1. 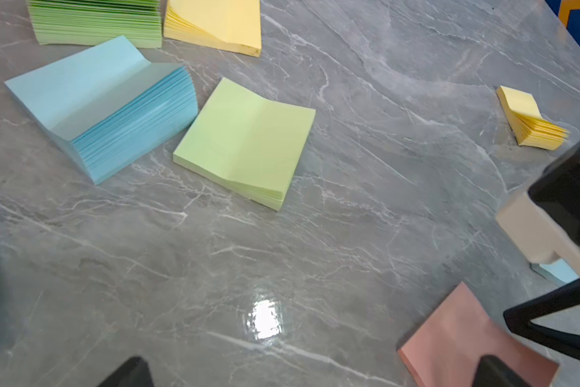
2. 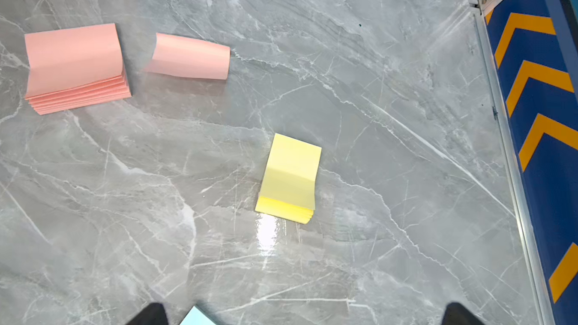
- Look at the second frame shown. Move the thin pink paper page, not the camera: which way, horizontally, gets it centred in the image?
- right
